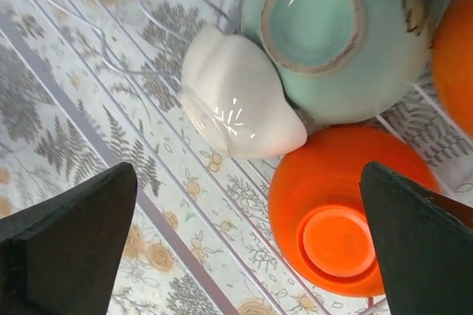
Operator: Please tell me whether the white bowl seen at x=244, y=119 or the mint green bowl seen at x=337, y=18 is farther from the camera.
Options: the white bowl | the mint green bowl
Robot: the white bowl
Operator: Report the longest visible dimension of the white bowl seen at x=244, y=119.
Options: 12 centimetres | 9 centimetres | 6 centimetres
Robot: 9 centimetres
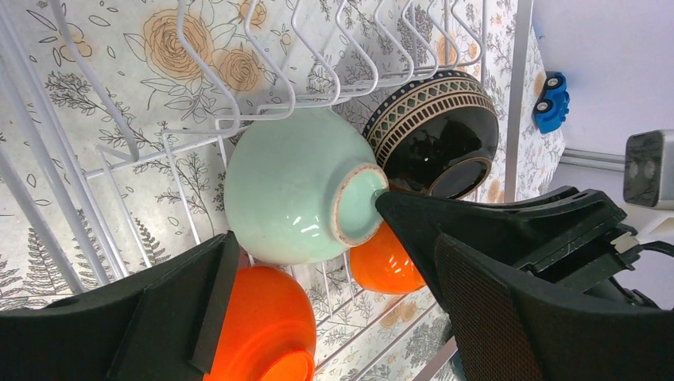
Operator: Please tell me whether the dark bowl seen at x=431, y=127 or the dish rack seen at x=21, y=86 is farther from the camera.
Options: the dark bowl | the dish rack
Robot: the dark bowl
